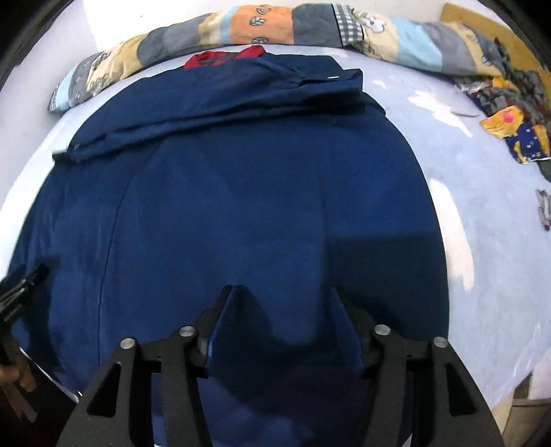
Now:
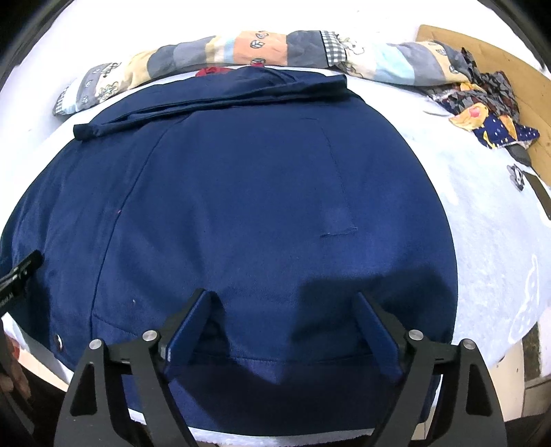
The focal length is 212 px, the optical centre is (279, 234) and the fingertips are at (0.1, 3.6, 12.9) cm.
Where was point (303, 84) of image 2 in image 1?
[302, 94]
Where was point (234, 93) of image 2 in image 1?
[215, 106]
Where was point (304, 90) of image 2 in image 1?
[303, 102]
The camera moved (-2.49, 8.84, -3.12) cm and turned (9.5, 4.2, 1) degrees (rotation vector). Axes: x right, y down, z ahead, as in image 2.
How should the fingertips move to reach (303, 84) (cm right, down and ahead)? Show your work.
Match in image 1: (302, 94)
Lens distortion: too large to triangulate
Depth by eye ≈ 22.3 cm
Right of the camera ≈ 3.1 cm
Down from the camera ≈ -19.5 cm
From the fingertips = (right, down, depth) − fingertips = (3.1, -19.5, 22.3) − (0.1, 3.6, 12.9) = (3.0, -23.1, 9.4) cm
Between the fingers? no
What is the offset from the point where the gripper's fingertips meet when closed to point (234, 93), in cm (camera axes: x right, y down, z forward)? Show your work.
Match in image 1: (215, 106)
Lens distortion: too large to triangulate
Depth by eye ≈ 24.0 cm
Right of the camera ≈ -6.2 cm
Down from the camera ≈ -19.7 cm
From the fingertips = (right, down, depth) − fingertips = (-6.2, -19.7, 24.0) − (0.1, 3.6, 12.9) = (-6.3, -23.3, 11.1) cm
Between the fingers? no
